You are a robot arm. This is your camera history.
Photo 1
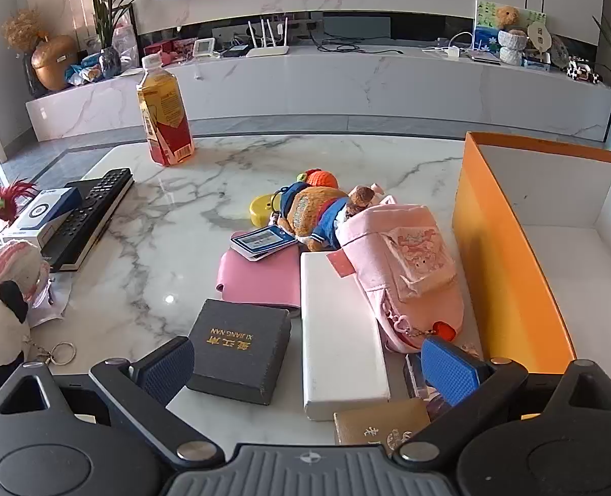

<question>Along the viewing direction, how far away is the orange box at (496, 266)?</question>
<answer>approx. 26.2 centimetres</answer>
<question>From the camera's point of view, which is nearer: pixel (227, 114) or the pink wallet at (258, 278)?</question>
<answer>the pink wallet at (258, 278)</answer>
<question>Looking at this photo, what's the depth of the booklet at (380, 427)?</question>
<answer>approx. 20.3 centimetres</answer>
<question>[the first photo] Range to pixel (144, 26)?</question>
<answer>approx. 172.5 centimetres</answer>
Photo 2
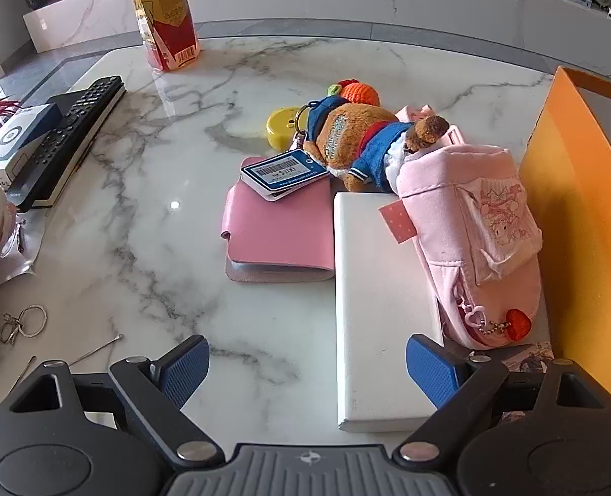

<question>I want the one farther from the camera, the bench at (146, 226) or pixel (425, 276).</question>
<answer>the bench at (146, 226)</answer>
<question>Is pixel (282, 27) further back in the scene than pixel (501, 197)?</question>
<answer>yes</answer>
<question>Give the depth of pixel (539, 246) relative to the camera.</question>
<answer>approx. 19.7 centimetres</answer>
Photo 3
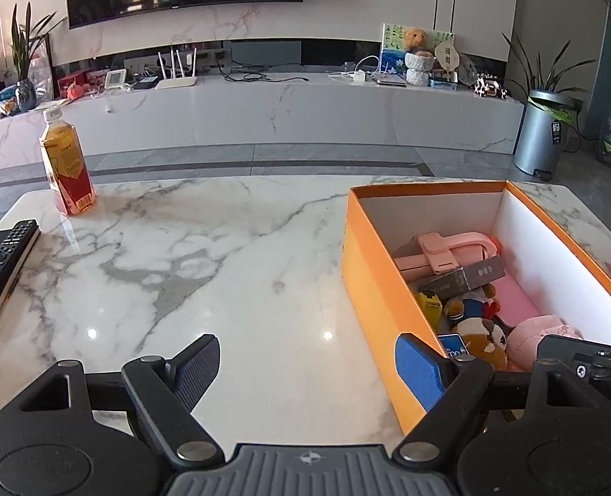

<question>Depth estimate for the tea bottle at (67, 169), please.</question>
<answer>approx. 50.0 centimetres</answer>
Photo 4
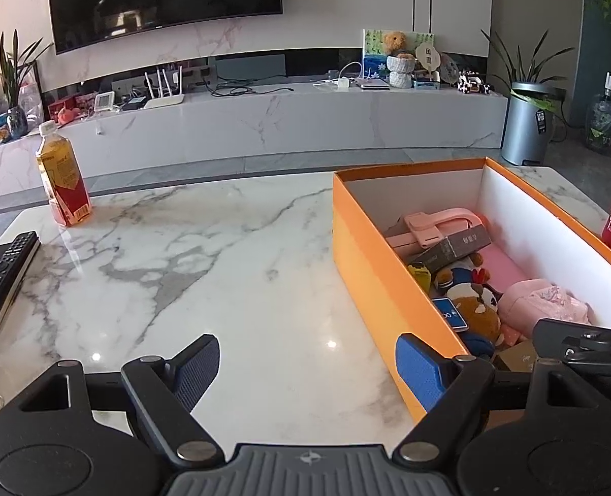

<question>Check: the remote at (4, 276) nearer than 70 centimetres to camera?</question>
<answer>yes</answer>
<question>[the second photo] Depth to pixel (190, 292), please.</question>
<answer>approx. 25.3 centimetres</answer>
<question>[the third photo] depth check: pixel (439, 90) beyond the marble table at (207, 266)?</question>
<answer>yes</answer>
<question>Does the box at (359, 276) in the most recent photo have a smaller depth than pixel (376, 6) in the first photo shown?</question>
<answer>yes</answer>
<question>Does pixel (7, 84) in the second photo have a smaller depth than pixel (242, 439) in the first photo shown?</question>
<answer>no</answer>
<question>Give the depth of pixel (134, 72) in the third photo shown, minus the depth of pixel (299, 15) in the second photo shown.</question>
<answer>25.6 centimetres</answer>
